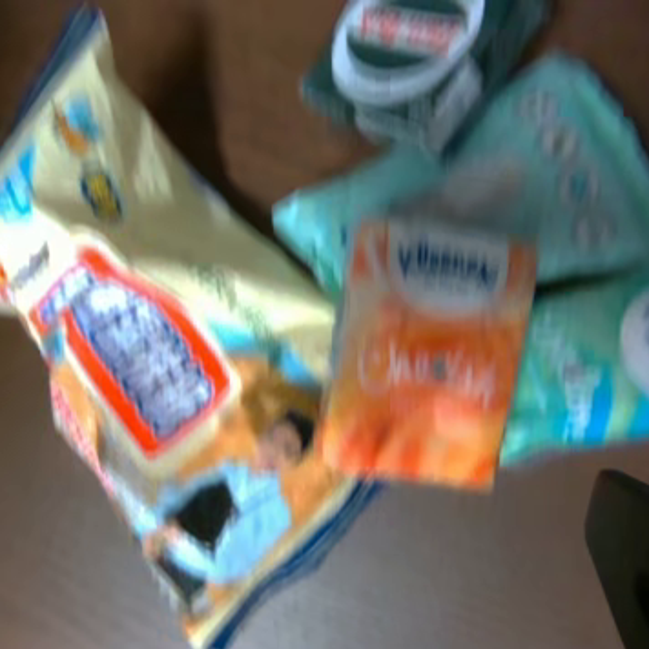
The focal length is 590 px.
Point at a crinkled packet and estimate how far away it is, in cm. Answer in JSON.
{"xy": [177, 321], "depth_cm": 21.8}
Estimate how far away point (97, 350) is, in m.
0.211
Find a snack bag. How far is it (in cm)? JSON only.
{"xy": [442, 283], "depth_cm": 16.4}
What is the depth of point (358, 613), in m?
0.229
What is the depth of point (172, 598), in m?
0.208
